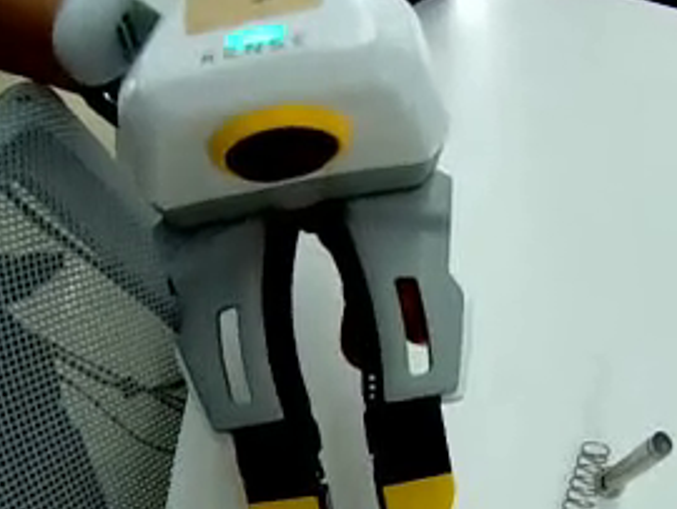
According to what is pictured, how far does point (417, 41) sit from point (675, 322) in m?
0.269

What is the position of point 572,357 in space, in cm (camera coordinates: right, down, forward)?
(12.7, 5.3, 26.3)

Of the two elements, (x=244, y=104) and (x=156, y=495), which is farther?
(x=156, y=495)

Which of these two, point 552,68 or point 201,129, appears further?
point 552,68

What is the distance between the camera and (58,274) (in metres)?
0.236

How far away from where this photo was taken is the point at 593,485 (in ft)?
0.708

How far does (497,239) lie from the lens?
0.318 metres

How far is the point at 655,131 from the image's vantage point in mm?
392

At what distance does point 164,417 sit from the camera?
0.283 meters

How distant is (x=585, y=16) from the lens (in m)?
0.543

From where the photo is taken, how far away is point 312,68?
89 mm

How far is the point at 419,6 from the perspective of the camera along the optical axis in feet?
1.806

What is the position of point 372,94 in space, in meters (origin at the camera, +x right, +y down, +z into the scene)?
(0.006, -0.030, 0.095)

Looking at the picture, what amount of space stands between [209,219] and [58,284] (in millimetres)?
141

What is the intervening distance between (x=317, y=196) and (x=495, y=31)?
0.456m

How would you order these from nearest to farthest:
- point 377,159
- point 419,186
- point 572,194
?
point 377,159 < point 419,186 < point 572,194

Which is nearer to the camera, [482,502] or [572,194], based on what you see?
[482,502]

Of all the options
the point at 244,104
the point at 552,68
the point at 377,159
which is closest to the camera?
the point at 244,104

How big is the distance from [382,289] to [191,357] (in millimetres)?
55

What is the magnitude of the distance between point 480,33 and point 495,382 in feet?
1.275

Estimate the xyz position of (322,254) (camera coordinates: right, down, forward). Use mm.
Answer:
(-10, 0, 319)

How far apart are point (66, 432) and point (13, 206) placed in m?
0.110

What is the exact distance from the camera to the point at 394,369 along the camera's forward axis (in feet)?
0.448
